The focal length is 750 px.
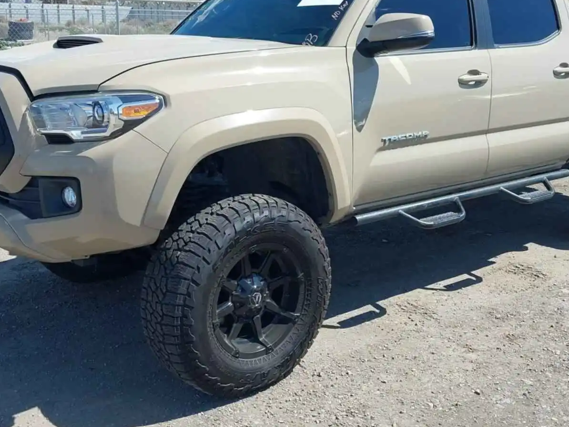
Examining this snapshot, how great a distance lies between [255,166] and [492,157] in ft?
5.28

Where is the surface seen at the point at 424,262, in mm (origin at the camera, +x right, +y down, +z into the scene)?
(1009, 353, 5362)

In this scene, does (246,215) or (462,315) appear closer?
(246,215)

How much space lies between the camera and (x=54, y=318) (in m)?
4.43

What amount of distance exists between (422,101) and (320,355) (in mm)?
1491

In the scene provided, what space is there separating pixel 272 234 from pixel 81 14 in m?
22.0

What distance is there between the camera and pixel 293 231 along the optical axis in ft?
11.5

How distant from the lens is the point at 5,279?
4.98 m

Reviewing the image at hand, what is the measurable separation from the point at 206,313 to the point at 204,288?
11 cm

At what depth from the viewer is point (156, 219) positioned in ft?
10.5

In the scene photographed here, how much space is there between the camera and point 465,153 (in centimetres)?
443

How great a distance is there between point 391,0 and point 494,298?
1962mm

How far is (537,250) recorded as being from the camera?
222 inches

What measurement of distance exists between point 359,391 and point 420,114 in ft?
5.04

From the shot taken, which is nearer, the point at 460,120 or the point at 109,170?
the point at 109,170

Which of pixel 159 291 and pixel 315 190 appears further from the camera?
pixel 315 190

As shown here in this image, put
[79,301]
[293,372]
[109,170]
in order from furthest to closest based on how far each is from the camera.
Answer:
[79,301], [293,372], [109,170]

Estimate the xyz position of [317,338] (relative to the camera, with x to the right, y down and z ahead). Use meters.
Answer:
(0.18, 0.69, 4.17)

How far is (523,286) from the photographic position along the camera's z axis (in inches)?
193

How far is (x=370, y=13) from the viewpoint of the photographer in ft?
13.0

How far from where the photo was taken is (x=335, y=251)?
557 cm

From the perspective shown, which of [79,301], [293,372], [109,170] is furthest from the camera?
[79,301]

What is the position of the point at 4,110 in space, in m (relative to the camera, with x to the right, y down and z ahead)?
(-1.19, -0.44, 3.18)
